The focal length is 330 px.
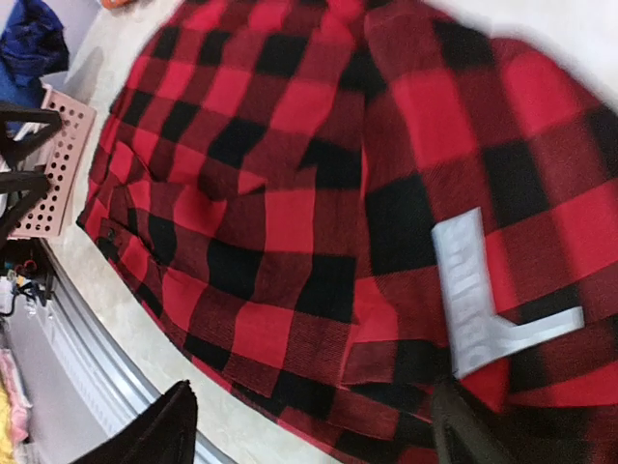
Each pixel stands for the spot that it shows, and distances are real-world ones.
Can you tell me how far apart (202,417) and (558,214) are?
0.289m

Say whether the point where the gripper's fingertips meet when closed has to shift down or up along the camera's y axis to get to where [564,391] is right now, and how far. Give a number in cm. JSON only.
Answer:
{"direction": "down", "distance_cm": 2.5}

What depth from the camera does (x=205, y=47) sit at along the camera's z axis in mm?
269

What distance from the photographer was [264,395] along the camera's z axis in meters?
0.187

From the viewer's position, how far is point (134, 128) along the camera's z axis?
0.977 ft

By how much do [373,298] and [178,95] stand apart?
0.834 feet

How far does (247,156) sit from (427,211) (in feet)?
0.438

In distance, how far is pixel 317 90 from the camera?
214 mm

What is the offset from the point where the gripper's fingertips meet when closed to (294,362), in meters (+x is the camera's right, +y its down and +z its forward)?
(-0.011, 0.026, 0.093)

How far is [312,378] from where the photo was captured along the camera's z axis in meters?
0.180

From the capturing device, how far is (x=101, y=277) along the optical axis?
0.315 m

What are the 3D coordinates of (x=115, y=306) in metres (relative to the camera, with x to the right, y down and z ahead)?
(-0.205, 0.080, 0.299)

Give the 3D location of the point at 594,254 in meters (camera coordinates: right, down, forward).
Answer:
(0.141, 0.012, 0.121)

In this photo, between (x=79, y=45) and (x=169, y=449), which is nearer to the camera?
(x=169, y=449)

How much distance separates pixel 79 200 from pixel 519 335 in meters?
0.472

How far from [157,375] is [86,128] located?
335 mm

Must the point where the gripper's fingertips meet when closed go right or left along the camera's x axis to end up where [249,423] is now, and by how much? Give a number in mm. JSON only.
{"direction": "left", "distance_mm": 47}

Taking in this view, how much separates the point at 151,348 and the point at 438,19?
1.131 ft

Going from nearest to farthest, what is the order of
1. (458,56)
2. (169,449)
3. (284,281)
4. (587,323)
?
(169,449) → (587,323) → (458,56) → (284,281)

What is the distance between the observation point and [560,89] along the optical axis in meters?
0.127

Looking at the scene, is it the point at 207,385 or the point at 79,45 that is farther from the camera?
the point at 79,45

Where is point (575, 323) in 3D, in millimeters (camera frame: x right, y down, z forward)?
(131, 46, 122)

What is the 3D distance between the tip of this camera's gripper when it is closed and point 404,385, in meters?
0.072

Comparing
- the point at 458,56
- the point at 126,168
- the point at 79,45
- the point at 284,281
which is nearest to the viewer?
the point at 458,56

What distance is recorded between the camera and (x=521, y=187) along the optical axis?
137mm

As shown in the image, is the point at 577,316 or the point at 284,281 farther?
the point at 284,281

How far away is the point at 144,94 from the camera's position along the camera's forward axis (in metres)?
0.301
